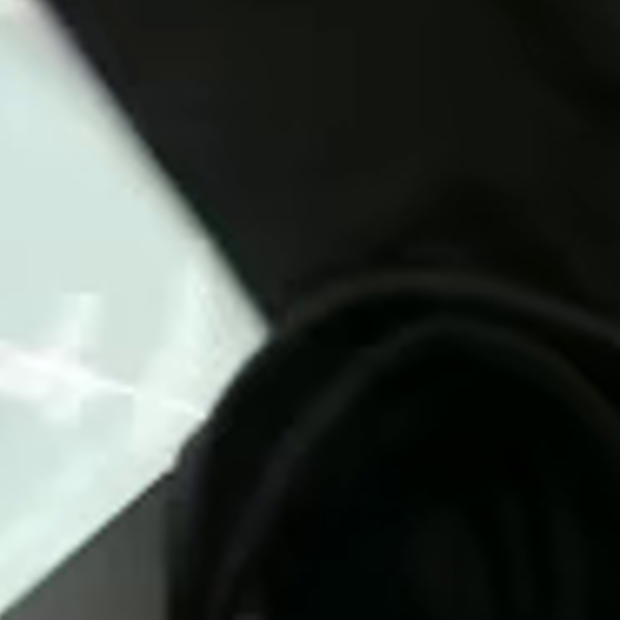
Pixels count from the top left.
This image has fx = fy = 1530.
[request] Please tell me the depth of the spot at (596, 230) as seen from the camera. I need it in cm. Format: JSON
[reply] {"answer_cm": 40.8}
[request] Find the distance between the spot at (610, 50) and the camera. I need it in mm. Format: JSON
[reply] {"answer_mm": 409}
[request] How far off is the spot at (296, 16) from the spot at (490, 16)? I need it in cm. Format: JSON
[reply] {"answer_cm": 5.9}
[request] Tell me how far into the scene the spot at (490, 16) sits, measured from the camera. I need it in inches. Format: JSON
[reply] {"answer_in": 16.7}
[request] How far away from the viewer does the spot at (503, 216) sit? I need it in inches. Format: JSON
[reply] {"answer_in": 16.3}
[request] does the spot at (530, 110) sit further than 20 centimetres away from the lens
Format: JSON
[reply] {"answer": true}
